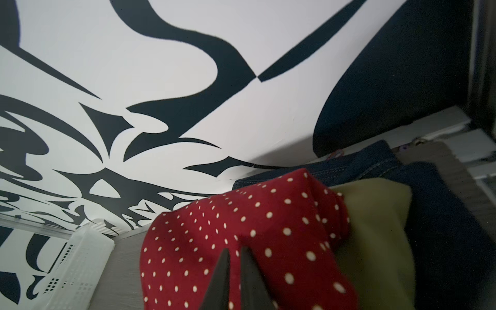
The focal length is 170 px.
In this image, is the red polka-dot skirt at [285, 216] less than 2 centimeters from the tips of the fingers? No
